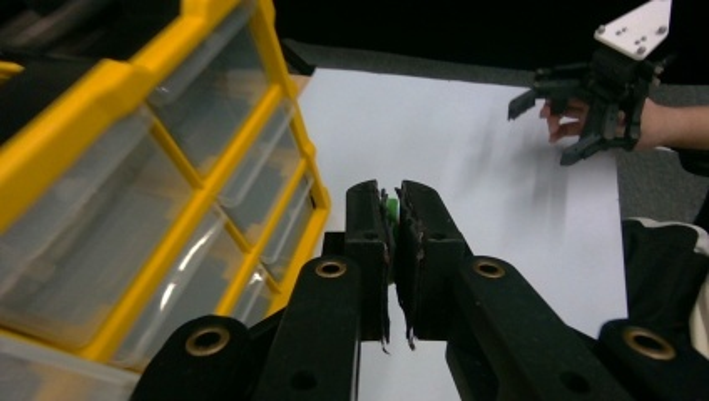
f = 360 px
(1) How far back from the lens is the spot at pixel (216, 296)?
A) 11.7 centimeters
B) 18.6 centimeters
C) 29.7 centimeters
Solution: C
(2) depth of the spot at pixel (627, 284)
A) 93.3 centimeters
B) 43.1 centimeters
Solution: B
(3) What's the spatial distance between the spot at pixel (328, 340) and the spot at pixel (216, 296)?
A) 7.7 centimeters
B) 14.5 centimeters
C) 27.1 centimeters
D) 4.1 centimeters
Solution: C
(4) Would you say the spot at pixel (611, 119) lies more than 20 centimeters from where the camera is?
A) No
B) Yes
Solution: B
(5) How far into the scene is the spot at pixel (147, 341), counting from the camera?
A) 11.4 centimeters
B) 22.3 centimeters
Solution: B
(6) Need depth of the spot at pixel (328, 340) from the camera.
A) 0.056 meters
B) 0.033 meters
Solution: A
